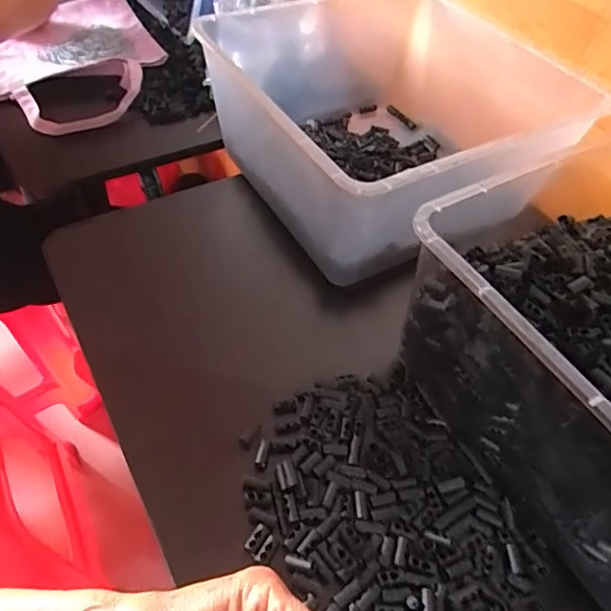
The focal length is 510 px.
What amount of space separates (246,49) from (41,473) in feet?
3.04

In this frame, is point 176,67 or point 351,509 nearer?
point 351,509

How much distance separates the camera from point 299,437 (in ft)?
1.27

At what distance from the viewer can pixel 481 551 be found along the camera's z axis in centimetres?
35.0

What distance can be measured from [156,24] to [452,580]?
814mm

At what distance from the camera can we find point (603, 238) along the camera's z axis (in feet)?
1.36

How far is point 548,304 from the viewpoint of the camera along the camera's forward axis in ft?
1.23

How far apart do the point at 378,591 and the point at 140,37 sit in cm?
75.8

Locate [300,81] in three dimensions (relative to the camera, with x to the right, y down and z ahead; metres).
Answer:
(-0.008, -0.308, 0.698)

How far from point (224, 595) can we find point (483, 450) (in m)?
0.21

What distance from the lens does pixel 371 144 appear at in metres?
0.61

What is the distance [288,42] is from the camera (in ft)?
2.07

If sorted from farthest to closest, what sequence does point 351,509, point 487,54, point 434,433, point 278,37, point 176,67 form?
point 176,67 → point 278,37 → point 487,54 → point 434,433 → point 351,509

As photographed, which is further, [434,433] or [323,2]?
[323,2]

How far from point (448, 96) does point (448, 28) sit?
0.08 meters

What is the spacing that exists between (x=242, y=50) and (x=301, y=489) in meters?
0.54

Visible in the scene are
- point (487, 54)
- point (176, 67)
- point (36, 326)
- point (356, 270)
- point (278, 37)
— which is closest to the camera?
point (356, 270)

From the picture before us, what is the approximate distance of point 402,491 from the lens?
1.208 feet

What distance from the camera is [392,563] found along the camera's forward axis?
339 millimetres

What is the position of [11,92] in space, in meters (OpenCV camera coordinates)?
(-0.374, -0.271, 0.626)

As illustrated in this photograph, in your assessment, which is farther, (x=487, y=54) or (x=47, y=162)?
(x=47, y=162)

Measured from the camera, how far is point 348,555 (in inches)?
12.97

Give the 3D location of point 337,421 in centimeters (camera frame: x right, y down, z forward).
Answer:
(2.3, 8.8, 39.5)
